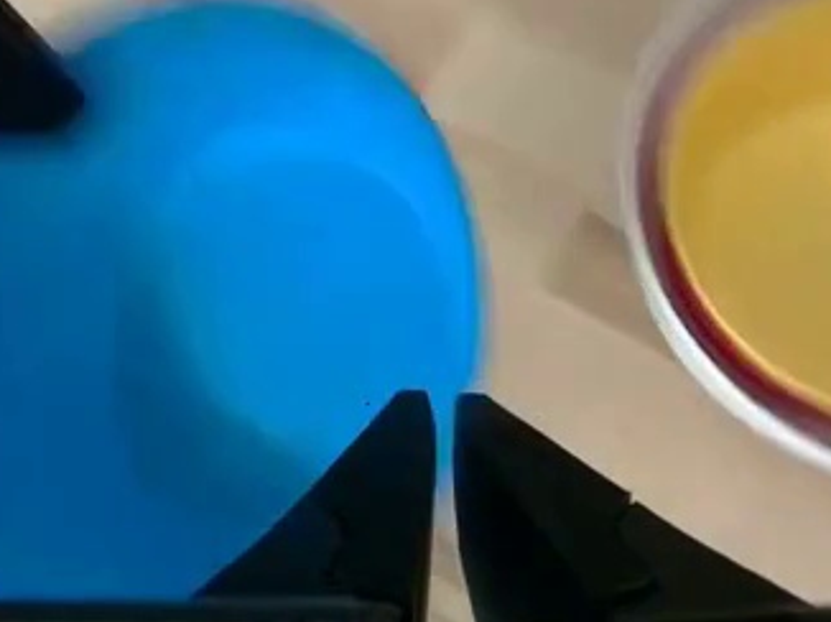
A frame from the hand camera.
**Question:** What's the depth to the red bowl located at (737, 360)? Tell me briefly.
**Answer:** It's roughly 0.199 metres from the lens.

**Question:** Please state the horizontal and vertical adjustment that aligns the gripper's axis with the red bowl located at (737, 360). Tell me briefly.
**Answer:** You'd move 0.077 metres right and 0.026 metres down.

